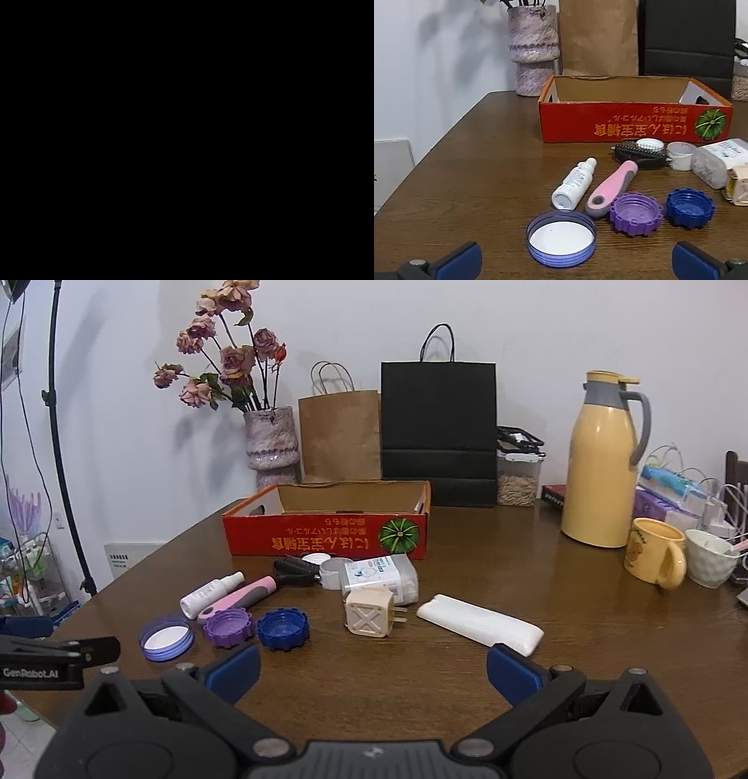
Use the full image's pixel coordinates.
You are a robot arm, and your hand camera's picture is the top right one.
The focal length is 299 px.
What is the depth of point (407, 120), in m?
0.911
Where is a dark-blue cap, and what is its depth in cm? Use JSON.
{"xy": [690, 208], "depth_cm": 31.0}
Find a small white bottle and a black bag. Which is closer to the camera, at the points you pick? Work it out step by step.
Small white bottle: pixel (574, 184), depth ~ 32.8 cm
Black bag: pixel (690, 31), depth ~ 66.3 cm
Depths: 32.8 < 66.3
Closer to the camera: small white bottle
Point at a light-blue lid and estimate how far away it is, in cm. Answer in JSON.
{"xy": [562, 238], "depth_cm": 28.3}
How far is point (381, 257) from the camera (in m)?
0.257
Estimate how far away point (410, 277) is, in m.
0.079
